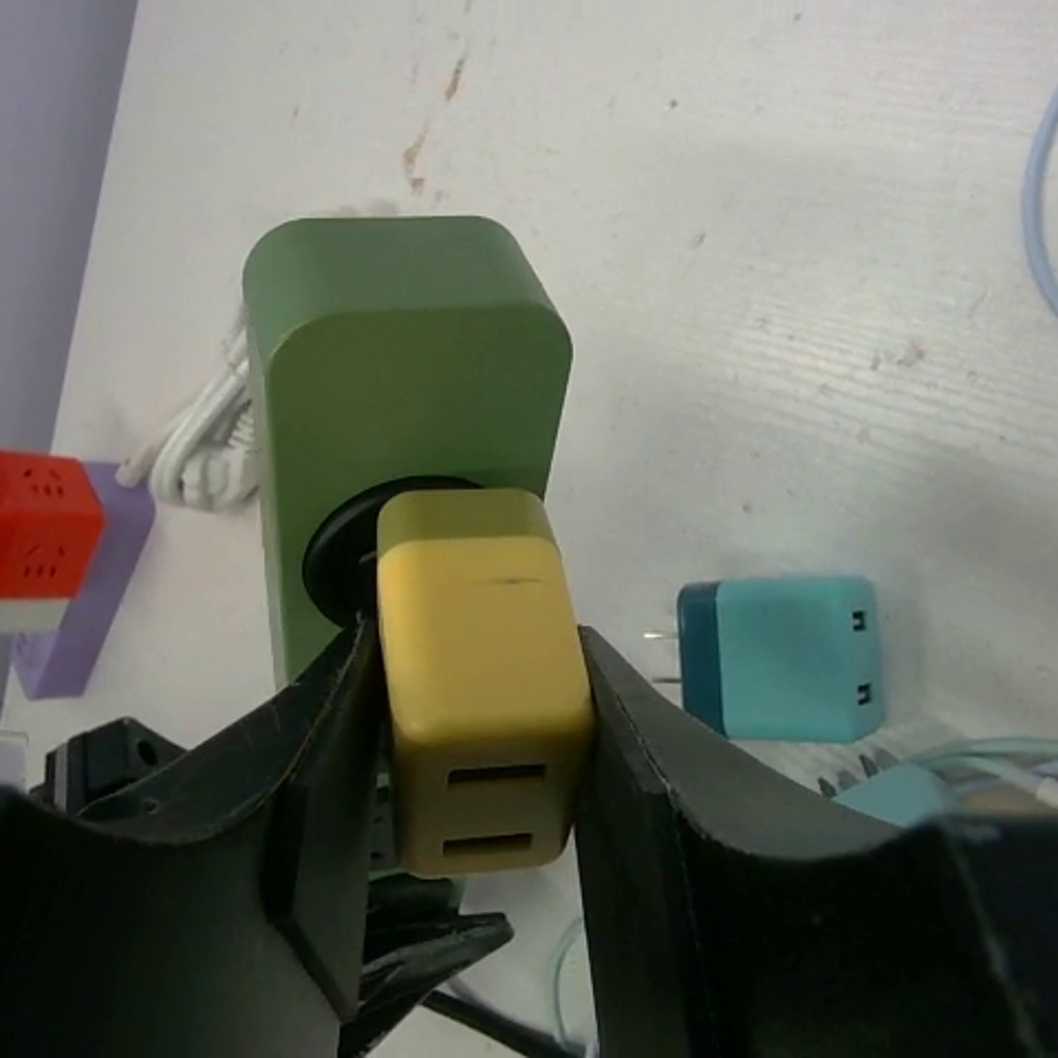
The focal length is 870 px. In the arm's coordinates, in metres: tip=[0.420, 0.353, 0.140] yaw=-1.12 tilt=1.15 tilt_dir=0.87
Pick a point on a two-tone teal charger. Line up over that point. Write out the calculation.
Two-tone teal charger: pixel (779, 655)
Spot straight below the gripper: (735, 642)
Offset right in the image ≈ 0.011 m
Offset up in the image ≈ -0.003 m
Image right, in the arm's axes = (cos(yaw), sin(yaw)) = (cos(-1.12), sin(-1.12)) = (0.436, -0.900)
Image up, in the arm's axes = (-sin(yaw), cos(yaw)) = (0.900, 0.436)
Move = offset right * image right + offset up * image up = 0.011 * (0.436, -0.900) + (-0.003) * (0.900, 0.436) = (0.002, -0.011) m
Goal = tip + move = (0.420, 0.353) + (0.002, -0.011) = (0.422, 0.342) m
Distance to move = sqrt(0.002^2 + (-0.011)^2) = 0.011 m
Lined up before moving (within 0.02 m)? 0.011 < 0.02, so yes
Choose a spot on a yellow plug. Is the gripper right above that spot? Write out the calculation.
Yellow plug: pixel (483, 660)
Spot straight below the gripper: (735, 642)
Offset right in the image ≈ 0.027 m, after correcting for the viewing angle (in raw pixels, the point is left of the landing spot)
Offset up in the image ≈ -0.001 m
Image right, in the arm's axes = (cos(yaw), sin(yaw)) = (cos(-1.12), sin(-1.12)) = (0.436, -0.900)
Image up, in the arm's axes = (-sin(yaw), cos(yaw)) = (0.900, 0.436)
Move = offset right * image right + offset up * image up = 0.027 * (0.436, -0.900) + (-0.001) * (0.900, 0.436) = (0.011, -0.025) m
Goal = tip + move = (0.420, 0.353) + (0.011, -0.025) = (0.431, 0.328) m
Distance to move = sqrt(0.011^2 + (-0.025)^2) = 0.027 m
Lined up (within 0.02 m)? 0.027 >= 0.02, so no
